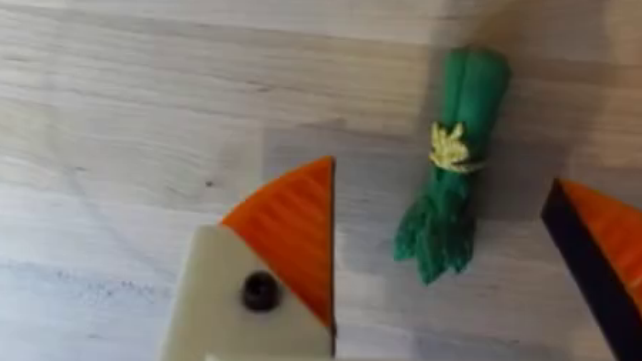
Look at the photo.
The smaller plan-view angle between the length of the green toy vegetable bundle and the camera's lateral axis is 84 deg.
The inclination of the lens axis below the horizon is 68 deg.
